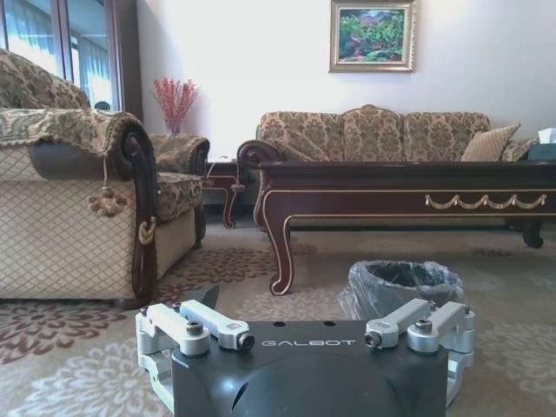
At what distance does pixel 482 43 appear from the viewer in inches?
124.77

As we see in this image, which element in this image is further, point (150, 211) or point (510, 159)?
point (510, 159)

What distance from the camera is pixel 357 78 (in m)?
3.23

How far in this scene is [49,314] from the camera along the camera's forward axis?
3.775 feet

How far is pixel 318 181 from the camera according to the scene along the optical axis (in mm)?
1251

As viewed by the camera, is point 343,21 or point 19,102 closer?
point 19,102

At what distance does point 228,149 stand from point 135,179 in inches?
88.49

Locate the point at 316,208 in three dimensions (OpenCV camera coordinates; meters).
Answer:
(0.137, -0.017, 1.274)

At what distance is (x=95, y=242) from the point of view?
1122 mm

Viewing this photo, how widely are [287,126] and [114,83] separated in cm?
150.6

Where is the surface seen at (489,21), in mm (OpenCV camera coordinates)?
(1942, -1780, 3142)

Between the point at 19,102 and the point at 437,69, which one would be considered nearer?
the point at 19,102

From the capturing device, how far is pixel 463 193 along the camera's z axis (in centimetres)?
126.4

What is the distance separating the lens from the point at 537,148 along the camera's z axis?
1608mm

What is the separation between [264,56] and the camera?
320.7 centimetres

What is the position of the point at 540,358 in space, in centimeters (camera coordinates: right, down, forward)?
(68.5, 38.0, 89.2)

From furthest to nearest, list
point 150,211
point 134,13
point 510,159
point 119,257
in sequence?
point 134,13
point 510,159
point 150,211
point 119,257

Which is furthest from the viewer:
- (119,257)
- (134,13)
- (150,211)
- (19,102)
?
(134,13)

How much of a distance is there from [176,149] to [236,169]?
733 millimetres

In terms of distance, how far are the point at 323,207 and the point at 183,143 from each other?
0.98 m

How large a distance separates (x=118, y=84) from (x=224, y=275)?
2191 millimetres

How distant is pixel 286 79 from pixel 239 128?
0.64 meters

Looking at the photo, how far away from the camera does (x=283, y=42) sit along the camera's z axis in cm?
318.7
